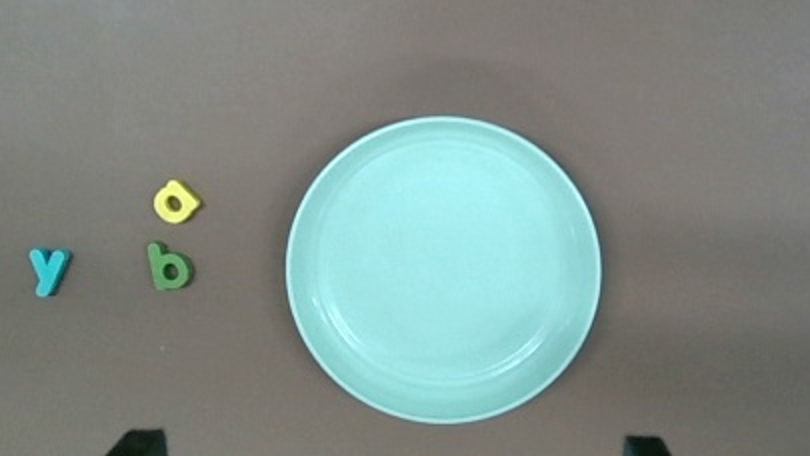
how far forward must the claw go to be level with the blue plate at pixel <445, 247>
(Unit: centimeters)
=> 34.1 cm
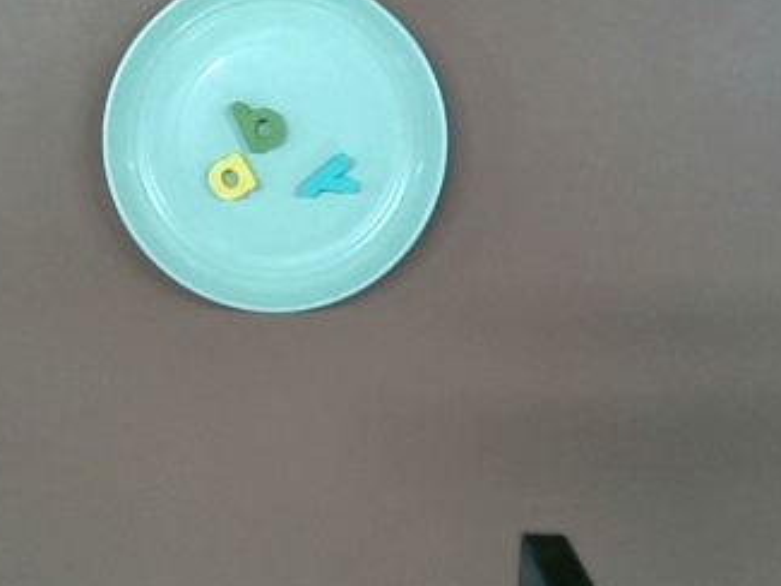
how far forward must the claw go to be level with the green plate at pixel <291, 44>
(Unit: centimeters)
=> 40.0 cm
